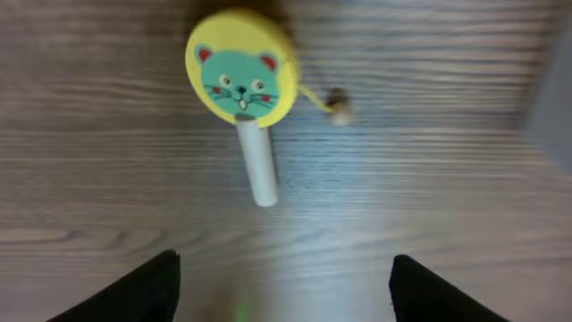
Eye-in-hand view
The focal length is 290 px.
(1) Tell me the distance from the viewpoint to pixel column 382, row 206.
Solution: About 18.0 centimeters
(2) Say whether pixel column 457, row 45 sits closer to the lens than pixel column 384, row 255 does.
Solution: Yes
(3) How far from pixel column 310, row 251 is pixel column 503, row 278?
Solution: About 15.2 centimeters
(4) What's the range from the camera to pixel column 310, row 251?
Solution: About 21.1 centimeters
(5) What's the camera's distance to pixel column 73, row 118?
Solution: About 15.2 centimeters
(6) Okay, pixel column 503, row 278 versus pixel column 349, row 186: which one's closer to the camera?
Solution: Pixel column 349, row 186
